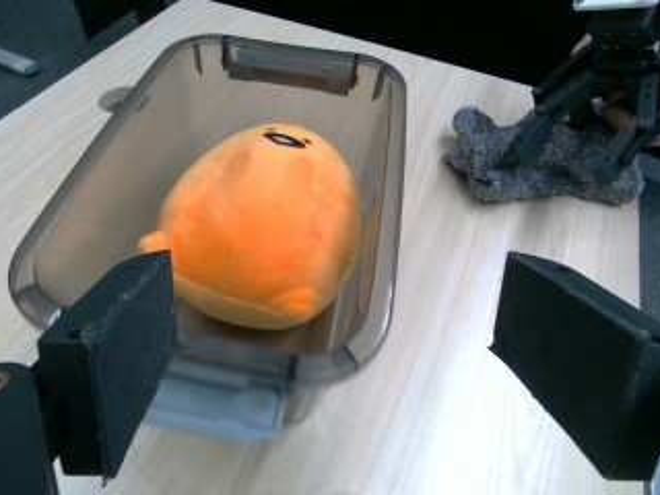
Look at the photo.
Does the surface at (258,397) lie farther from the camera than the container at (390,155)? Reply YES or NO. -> NO
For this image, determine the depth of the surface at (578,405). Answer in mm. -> Its depth is about 80mm.
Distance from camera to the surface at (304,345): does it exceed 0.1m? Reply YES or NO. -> YES
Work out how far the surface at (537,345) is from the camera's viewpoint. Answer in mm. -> I'd estimate 91mm.
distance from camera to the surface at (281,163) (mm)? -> Close to 262mm.
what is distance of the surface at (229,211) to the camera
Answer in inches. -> It's roughly 9.6in from the lens.
